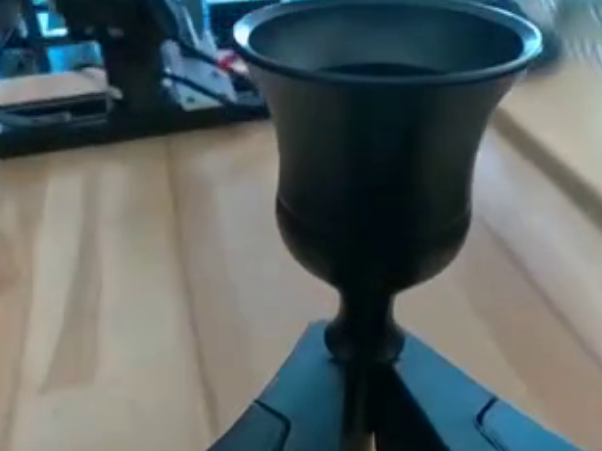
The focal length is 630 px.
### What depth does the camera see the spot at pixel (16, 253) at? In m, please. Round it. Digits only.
0.44

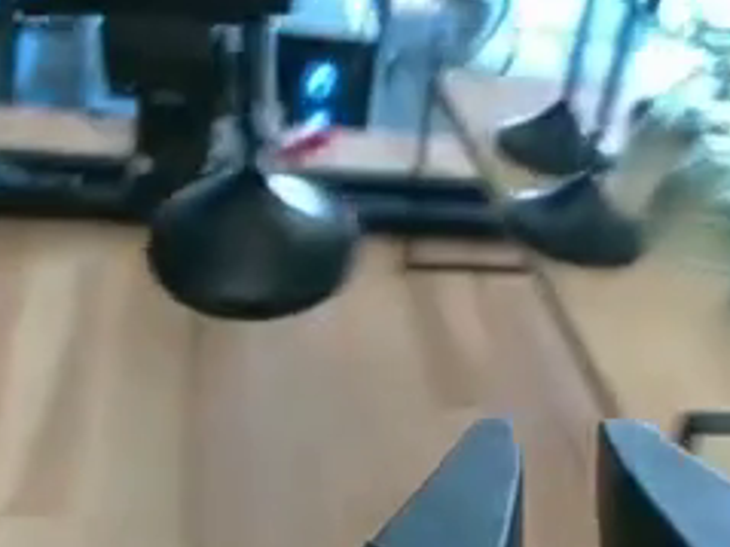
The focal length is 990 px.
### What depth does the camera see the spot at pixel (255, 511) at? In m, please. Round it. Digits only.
0.50

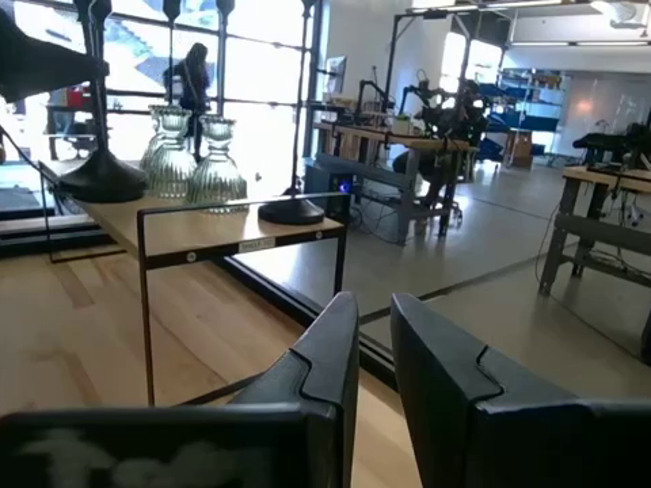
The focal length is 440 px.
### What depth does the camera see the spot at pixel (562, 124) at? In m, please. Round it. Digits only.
4.80

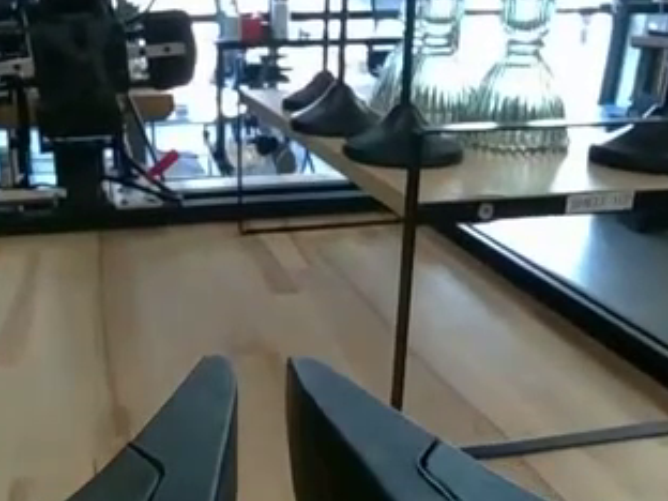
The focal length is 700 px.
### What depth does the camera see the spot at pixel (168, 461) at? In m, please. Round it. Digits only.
0.07

